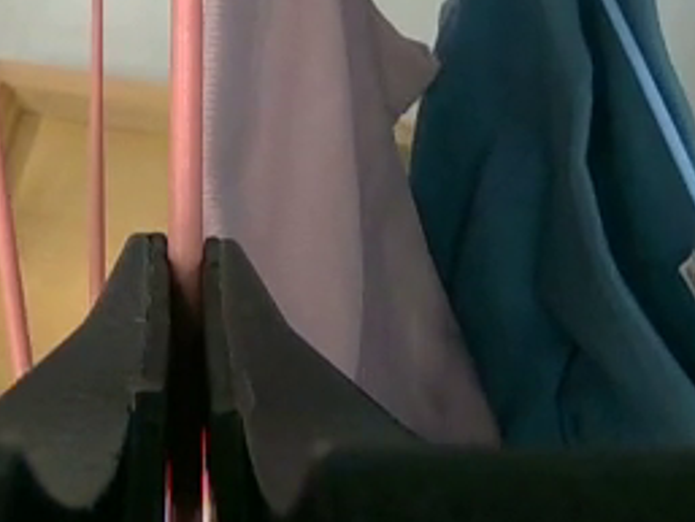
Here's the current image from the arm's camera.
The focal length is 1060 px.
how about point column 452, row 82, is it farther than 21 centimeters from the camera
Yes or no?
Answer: yes
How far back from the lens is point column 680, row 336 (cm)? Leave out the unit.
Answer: 33.1
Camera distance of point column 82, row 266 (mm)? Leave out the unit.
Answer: 658
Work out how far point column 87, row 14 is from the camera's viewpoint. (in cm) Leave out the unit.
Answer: 72.4
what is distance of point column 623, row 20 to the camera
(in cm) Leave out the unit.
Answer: 30.2
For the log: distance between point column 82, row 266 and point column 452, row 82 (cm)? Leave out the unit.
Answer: 31.8
